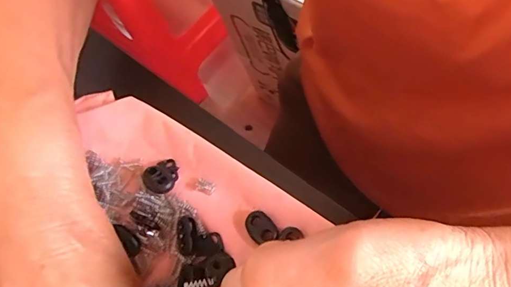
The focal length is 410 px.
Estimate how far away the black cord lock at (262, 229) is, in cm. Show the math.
Endpoints: (251, 212), (269, 241)
Physical span ≈ 1.9 cm
Span in pixels = √((269 − 251)² + (241 − 212)²) = 34 px
Distance from the camera = focal length × physical span ÷ span in pixels = 410 × 1.9 ÷ 34 = 22.9 cm
